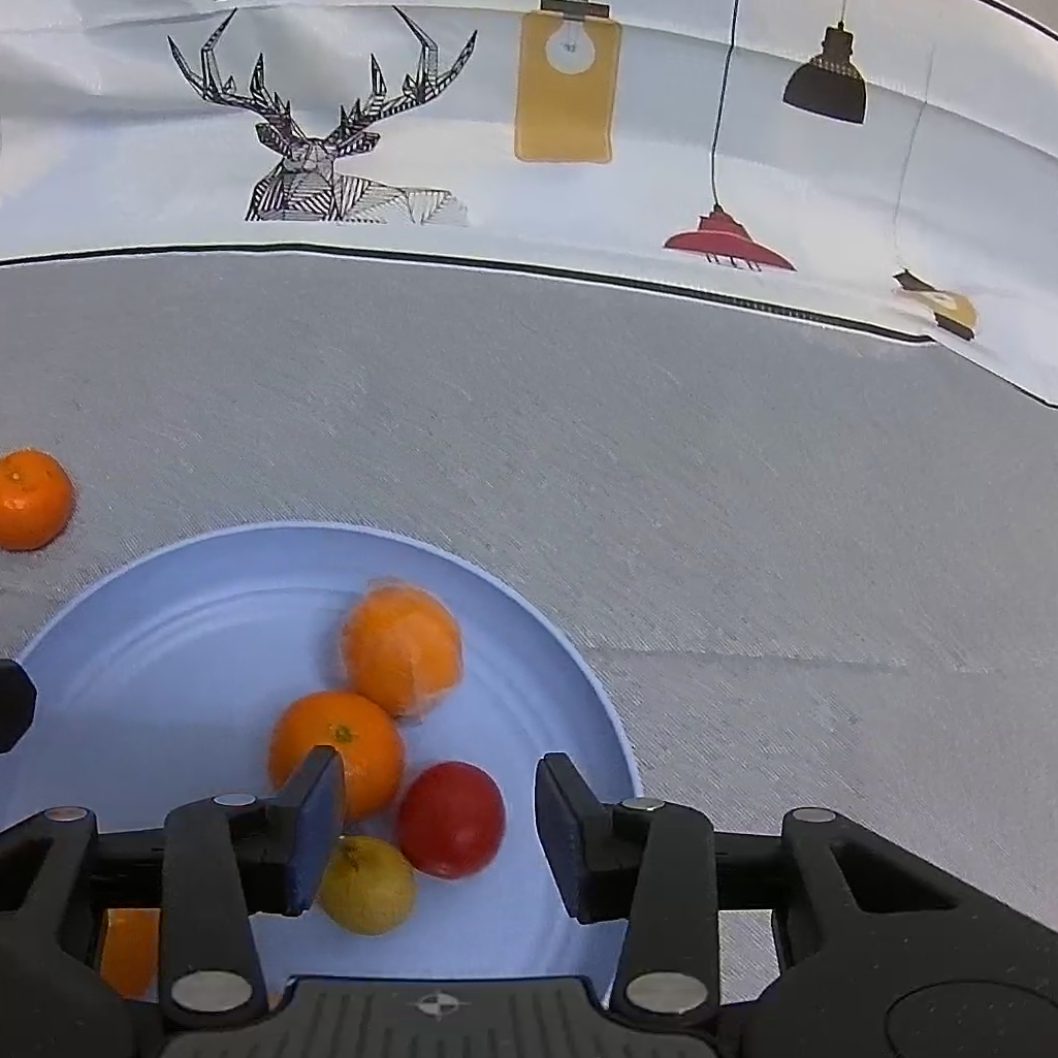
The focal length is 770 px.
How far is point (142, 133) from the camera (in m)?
0.421
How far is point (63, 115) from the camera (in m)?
0.405
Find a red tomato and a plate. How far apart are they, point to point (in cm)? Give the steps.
Red tomato: at (450, 819), depth ≈ 20.5 cm
Plate: at (173, 686), depth ≈ 24.2 cm
Offset across the image ≈ 9.6 cm
Depth offset = 24.2 - 20.5 = 3.7 cm
Distance = √(offset across the image² + depth offset²) = √(9.6² + 3.7²) = 10.3 cm
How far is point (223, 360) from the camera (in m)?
0.328
